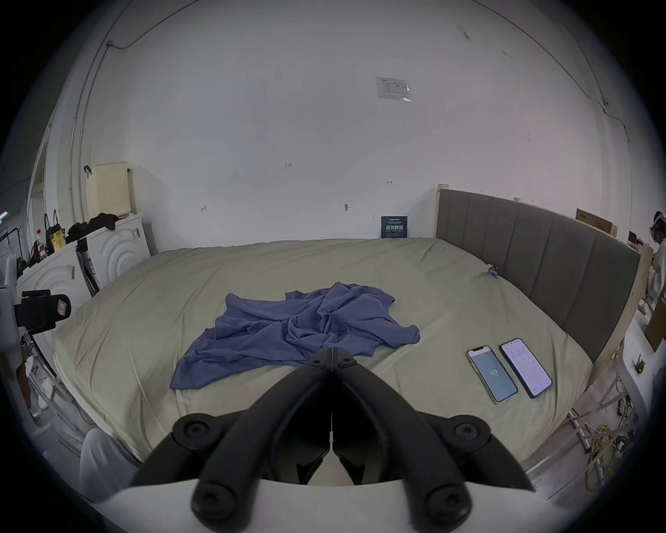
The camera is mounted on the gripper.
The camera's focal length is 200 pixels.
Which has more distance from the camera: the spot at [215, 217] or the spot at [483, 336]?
The spot at [215, 217]
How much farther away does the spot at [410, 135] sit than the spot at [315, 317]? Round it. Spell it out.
Fifty-four centimetres
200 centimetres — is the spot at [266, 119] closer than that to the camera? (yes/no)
Yes
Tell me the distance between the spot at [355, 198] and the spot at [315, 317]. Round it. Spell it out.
Ninety-one centimetres
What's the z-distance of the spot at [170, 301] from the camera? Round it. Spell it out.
Fifty-five centimetres
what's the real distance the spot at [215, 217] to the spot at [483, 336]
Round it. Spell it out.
One hundred fifty-three centimetres
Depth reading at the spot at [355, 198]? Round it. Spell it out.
One hundred sixteen centimetres
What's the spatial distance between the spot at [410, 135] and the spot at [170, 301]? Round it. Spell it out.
One hundred fifty centimetres
